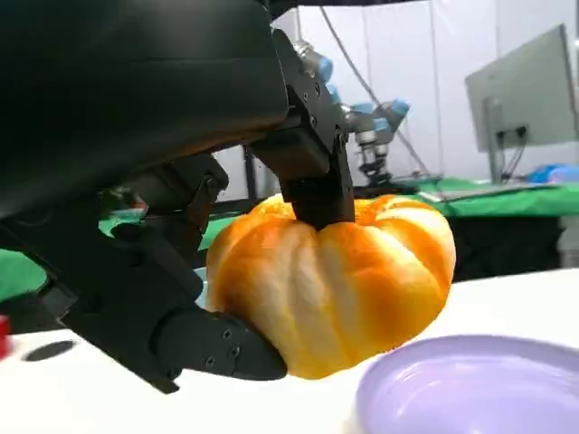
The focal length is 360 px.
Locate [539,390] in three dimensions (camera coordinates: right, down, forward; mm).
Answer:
(189, 133, 271)

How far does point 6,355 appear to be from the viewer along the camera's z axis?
456mm

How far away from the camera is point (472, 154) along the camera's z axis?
77.03 inches

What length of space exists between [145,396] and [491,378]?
307mm

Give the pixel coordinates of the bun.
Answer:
(335,280)

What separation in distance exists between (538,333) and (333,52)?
71.22 inches

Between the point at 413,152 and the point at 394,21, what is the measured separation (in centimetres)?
71.3

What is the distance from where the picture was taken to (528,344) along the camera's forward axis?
30.0cm

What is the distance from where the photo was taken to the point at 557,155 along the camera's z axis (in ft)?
4.906

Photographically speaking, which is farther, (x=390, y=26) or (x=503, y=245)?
(x=390, y=26)

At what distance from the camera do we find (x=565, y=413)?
24.8 cm

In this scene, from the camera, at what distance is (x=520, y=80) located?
3.994ft

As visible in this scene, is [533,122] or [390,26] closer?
[533,122]

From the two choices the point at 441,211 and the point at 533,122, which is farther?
the point at 533,122

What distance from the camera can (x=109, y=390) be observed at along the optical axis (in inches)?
13.70

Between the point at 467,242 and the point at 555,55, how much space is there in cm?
70.9

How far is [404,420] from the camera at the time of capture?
25.6cm

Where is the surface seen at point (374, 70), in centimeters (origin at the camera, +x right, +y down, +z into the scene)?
(44.0, -81.3, 193.6)
